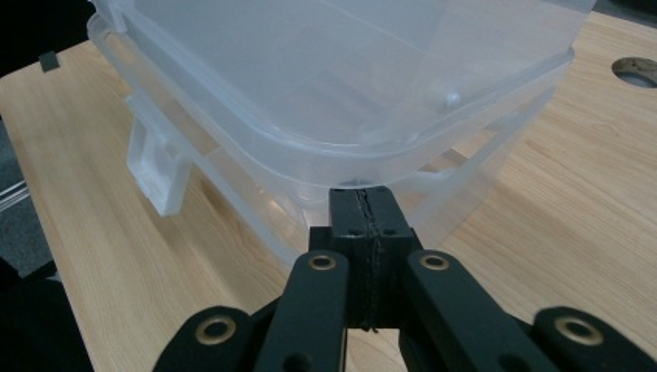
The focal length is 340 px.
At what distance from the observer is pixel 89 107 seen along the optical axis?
379 mm

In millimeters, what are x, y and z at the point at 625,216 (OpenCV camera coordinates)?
(214, 22, 241)

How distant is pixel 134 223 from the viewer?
0.278 metres

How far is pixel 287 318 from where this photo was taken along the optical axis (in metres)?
0.056

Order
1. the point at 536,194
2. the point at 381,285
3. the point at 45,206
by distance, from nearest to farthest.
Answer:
1. the point at 381,285
2. the point at 536,194
3. the point at 45,206

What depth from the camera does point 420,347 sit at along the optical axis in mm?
69

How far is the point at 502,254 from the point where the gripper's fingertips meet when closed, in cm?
17.0

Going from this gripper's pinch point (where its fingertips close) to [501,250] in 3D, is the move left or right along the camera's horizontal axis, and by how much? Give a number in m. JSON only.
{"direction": "right", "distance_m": 0.113}

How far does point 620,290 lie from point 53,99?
1.860 ft

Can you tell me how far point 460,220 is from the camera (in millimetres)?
247

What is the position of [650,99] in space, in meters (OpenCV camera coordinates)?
(0.294, -0.078, 0.306)

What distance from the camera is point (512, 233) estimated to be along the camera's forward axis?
0.791 feet

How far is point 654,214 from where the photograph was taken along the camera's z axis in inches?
9.42

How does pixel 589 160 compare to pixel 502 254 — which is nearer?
pixel 502 254

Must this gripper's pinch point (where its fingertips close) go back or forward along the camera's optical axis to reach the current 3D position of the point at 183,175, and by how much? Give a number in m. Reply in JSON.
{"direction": "forward", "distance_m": 0.096}

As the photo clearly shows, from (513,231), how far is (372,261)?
8.02 inches

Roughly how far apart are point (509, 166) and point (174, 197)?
25.6cm

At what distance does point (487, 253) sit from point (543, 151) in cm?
11.5

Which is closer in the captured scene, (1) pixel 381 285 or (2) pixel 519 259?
(1) pixel 381 285

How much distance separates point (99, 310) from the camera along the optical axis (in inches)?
9.29

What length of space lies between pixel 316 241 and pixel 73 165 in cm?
34.1

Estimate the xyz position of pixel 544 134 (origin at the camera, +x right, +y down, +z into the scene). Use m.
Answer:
(0.190, -0.045, 0.294)

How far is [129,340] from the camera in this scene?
0.222 m

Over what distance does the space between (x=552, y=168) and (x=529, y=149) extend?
0.024 m

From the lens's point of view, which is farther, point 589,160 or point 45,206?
point 45,206

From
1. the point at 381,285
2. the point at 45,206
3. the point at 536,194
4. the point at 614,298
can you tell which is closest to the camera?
the point at 381,285

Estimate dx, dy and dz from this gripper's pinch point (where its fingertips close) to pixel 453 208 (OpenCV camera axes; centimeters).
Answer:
(7.3, 0.8, 10.8)
